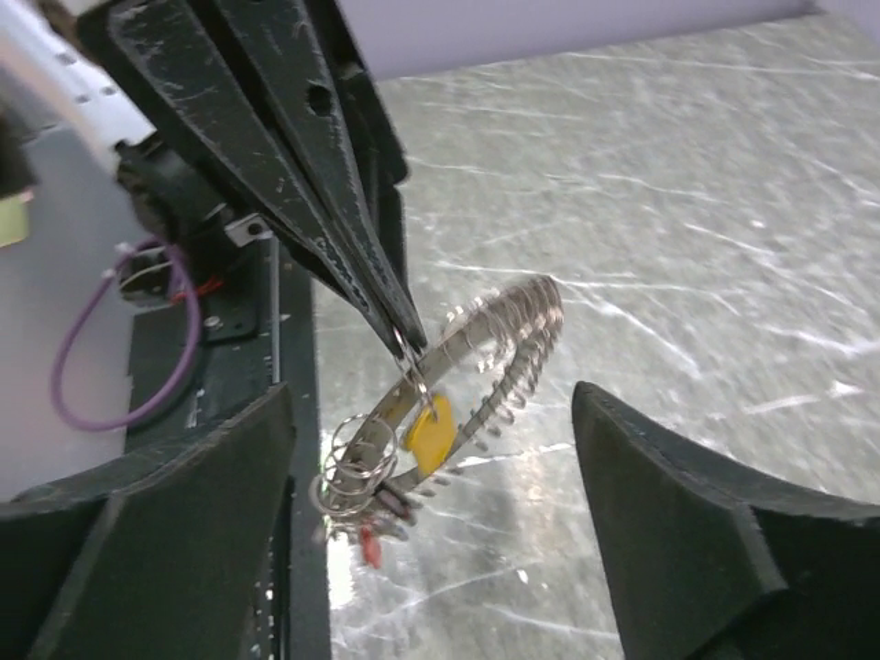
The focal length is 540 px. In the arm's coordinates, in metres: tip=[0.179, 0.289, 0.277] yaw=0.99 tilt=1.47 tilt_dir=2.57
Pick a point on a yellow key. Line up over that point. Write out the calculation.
Yellow key: at (429, 439)
Going straight down, the gripper lands at: (443, 458)
Gap right in the image ≈ -0.005 m
Gap up in the image ≈ 0.005 m
Image right, in the arm's axes = (cos(yaw), sin(yaw)) = (cos(0.99), sin(0.99)) = (0.549, 0.836)
Image up, in the arm's axes = (-sin(yaw), cos(yaw)) = (-0.836, 0.549)
Move = gap right × image right + gap up × image up = -0.005 × (0.549, 0.836) + 0.005 × (-0.836, 0.549) = (-0.007, -0.001) m
Target = tip + move = (0.179, 0.289) + (-0.007, -0.001) = (0.172, 0.288) m
Length of the move = √((-0.007)² + (-0.001)²) = 0.007 m
Lined up to begin with (within 0.02 m)? 0.007 < 0.02, so yes
